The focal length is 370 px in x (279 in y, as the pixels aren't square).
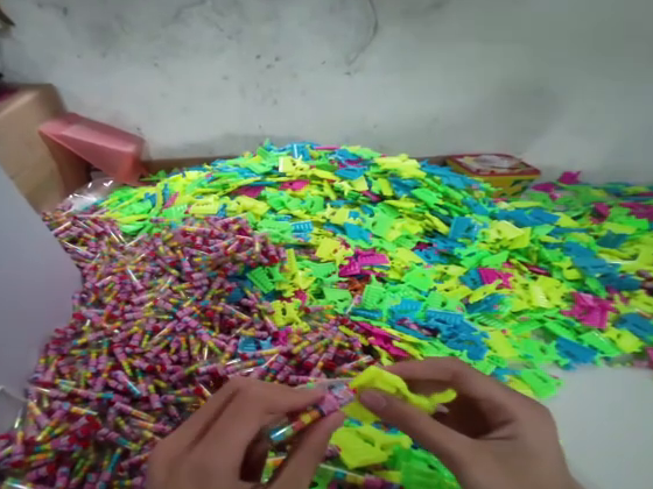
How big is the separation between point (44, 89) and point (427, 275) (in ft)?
3.301

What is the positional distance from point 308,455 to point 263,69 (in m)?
1.078

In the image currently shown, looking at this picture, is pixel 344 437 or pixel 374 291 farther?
pixel 374 291

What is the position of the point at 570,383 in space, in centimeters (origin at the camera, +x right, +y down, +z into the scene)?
(35.3, 27.7, 58.3)

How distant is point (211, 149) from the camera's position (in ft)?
3.535

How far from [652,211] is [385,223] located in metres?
0.678

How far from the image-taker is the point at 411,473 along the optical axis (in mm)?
249

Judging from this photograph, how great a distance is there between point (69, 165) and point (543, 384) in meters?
1.132

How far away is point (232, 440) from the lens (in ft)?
0.460

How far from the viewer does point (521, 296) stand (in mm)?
692

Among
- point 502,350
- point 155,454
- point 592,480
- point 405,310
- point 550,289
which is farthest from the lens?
point 550,289

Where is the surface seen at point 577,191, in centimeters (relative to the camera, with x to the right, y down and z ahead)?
(72.5, -19.5, 127.8)

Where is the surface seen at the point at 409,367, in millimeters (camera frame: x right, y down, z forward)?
(46, 95, 214)

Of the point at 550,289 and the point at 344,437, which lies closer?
the point at 344,437

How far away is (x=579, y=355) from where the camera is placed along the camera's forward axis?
62.9 cm

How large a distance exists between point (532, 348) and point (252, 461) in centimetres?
56.9

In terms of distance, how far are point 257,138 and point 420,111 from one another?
0.438 m

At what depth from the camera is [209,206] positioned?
671 mm

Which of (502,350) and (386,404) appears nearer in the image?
(386,404)

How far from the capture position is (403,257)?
0.709 metres

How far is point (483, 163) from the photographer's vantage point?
1160 millimetres

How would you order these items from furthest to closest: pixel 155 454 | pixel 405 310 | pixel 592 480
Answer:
1. pixel 405 310
2. pixel 592 480
3. pixel 155 454

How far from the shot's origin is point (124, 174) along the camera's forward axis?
0.902 metres
